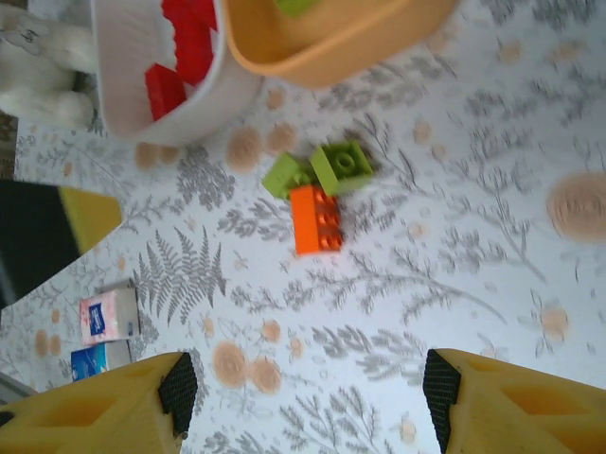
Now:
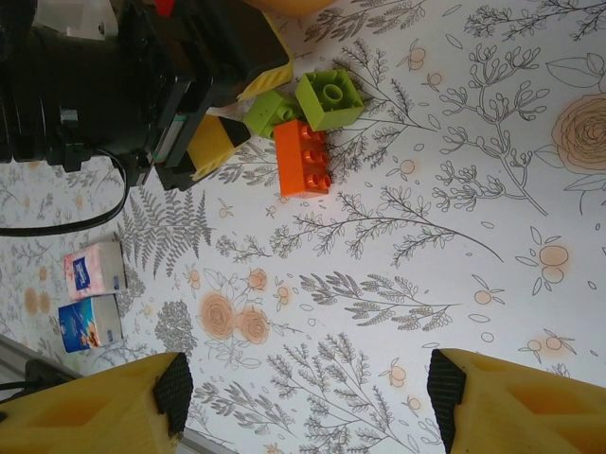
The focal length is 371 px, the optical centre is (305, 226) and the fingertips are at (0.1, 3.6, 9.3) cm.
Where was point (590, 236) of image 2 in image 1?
[586, 302]
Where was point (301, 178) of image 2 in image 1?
[315, 239]
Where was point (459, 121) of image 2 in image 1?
[462, 190]
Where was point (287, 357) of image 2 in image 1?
[298, 408]
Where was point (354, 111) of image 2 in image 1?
[364, 177]
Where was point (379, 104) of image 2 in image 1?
[387, 171]
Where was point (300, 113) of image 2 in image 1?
[314, 177]
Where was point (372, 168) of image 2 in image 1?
[381, 230]
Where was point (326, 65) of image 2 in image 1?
[338, 134]
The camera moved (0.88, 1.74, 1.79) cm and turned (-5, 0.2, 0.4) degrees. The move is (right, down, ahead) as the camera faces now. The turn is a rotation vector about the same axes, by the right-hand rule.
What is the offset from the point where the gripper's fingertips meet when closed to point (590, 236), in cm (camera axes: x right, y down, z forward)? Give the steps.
Same point in image 1: (586, 302)
Lens distortion: small
With the camera's turn undone = (586, 302) rotated by (5, -0.2, -0.4) degrees = (581, 267)
Parallax in y = 267 - 236 = 31 px
Pixels from centre = 267 - 226 = 41 px
Depth = (focal length × move down - pixels from centre × move ahead) / parallax = (371 × 1.74 - 41 × 1.79) / 31 = (645.54 - 73.39) / 31 = 572.15 / 31 = 18.5 cm
Right of the camera ≈ 14.4 cm
Down from the camera ≈ 0.5 cm
From the fingertips = (right, down, depth) - fingertips = (14.4, 0.5, 18.5) - (0.1, 3.6, 9.3) = (14.3, -3.1, 9.2) cm
Between the fingers? no
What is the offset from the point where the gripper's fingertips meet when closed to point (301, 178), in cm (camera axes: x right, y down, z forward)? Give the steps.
Same point in image 1: (315, 239)
Lens distortion: small
With the camera's turn undone = (315, 239) rotated by (5, -0.2, -0.4) degrees = (314, 207)
Parallax in y = 207 - 178 = 29 px
Pixels from centre = 207 - 226 = -19 px
Depth = (focal length × move down - pixels from centre × move ahead) / parallax = (371 × 1.74 - (-19) × 1.79) / 29 = (645.54 - (-34.01)) / 29 = 679.55 / 29 = 23.4 cm
Right of the camera = (x - centre x) × depth / focal length = (301 - 305) × 23.4 / 371 = -0.3 cm
Down from the camera = (y - centre y) × depth / focal length = (178 - 226) × 23.4 / 371 = -3.0 cm
From the fingertips = (right, down, depth) - fingertips = (-0.3, -3.0, 23.4) - (0.1, 3.6, 9.3) = (-0.4, -6.6, 14.1) cm
Between the fingers? no
